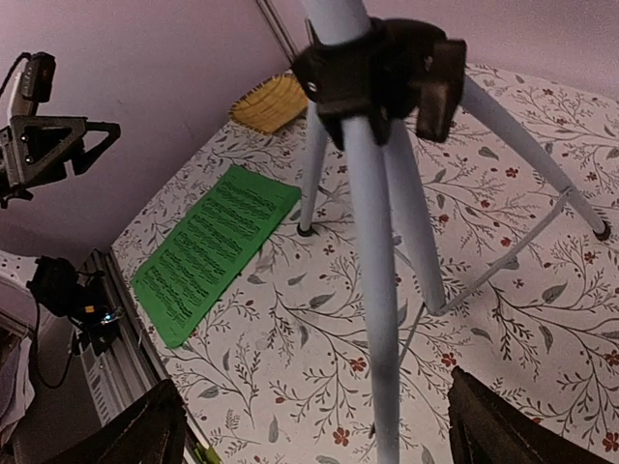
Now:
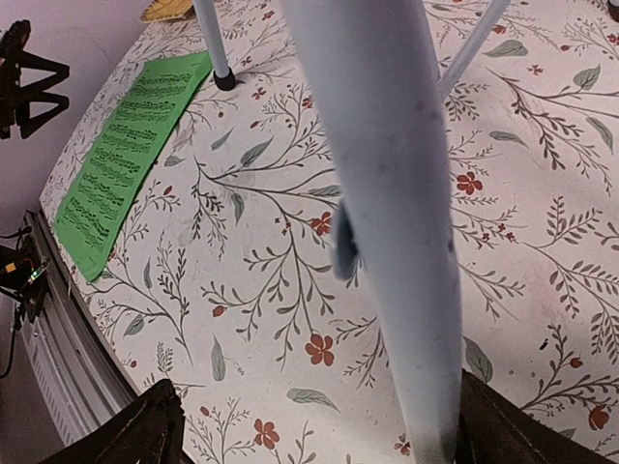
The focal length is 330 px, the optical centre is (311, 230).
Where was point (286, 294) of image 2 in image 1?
[327, 400]
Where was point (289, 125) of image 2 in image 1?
[347, 287]
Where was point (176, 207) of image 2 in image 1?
[255, 319]
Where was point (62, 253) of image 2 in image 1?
[138, 311]
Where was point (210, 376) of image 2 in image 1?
[266, 438]
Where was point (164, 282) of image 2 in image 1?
[240, 370]
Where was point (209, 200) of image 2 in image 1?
[283, 324]
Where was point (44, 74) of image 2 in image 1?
[134, 139]
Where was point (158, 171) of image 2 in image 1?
[241, 283]
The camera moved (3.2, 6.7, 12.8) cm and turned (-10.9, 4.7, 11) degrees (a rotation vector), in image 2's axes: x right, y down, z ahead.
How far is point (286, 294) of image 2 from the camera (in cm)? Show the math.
Same point in image 1: (327, 400)
Lens distortion: too large to triangulate
Depth by eye ≈ 19.3 cm
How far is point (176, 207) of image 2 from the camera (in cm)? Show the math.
Same point in image 1: (255, 319)
Lens distortion: too large to triangulate
Depth by eye ≈ 26.6 cm
